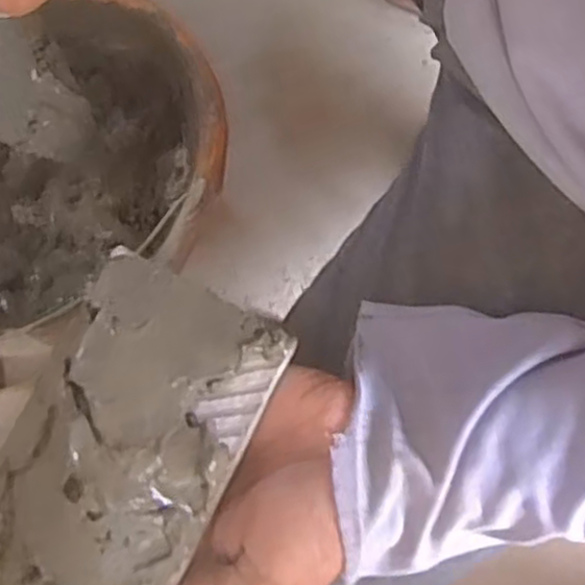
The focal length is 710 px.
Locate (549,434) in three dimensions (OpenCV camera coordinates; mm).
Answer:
(106, 54, 321)

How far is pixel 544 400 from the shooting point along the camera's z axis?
32.5cm

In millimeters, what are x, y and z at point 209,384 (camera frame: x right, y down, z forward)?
(-36, 36, 325)

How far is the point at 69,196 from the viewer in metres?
0.546

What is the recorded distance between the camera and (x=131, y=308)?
1.058 ft

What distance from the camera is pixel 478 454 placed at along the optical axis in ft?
1.047

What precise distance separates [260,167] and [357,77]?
5.00 inches

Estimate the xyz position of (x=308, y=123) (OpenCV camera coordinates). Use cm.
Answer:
(1.5, -16.0, 65.2)

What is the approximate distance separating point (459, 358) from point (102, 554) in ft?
0.546

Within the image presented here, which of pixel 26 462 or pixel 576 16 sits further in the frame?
pixel 26 462

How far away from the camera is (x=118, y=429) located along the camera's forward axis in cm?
30.2

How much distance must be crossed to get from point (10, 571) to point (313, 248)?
398 millimetres

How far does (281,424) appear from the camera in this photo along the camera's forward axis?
1.101 ft

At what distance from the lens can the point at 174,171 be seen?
20.43 inches

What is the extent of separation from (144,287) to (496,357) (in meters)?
0.160

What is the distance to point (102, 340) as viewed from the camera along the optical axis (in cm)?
31.3

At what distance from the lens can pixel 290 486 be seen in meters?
0.328

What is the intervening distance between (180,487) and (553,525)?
0.152 metres

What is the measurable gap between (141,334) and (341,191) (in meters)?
0.375
